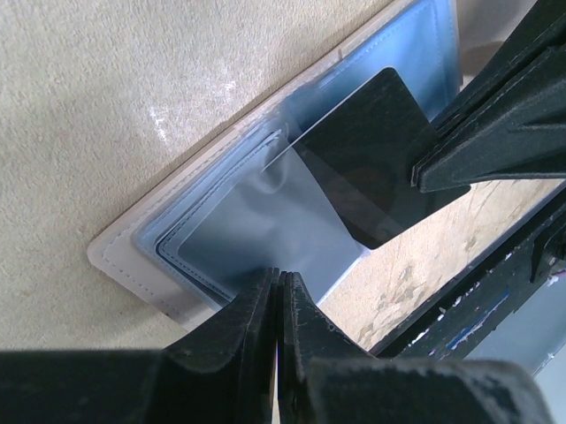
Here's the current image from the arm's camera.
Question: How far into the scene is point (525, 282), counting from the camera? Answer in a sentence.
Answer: From the viewpoint of this photo, point (525, 282) is 38.5 cm away.

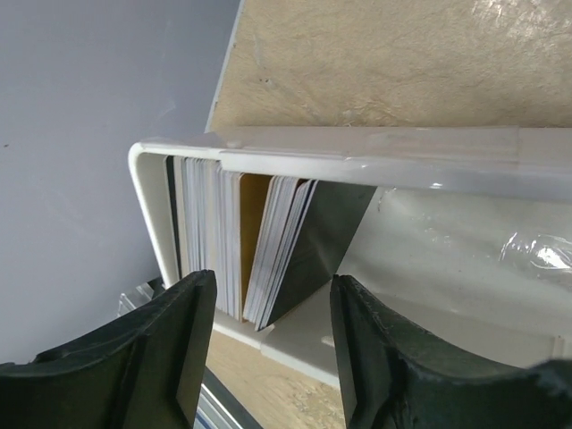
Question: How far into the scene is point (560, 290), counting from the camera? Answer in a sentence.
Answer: From the viewpoint of this photo, point (560, 290) is 14.4 cm away.

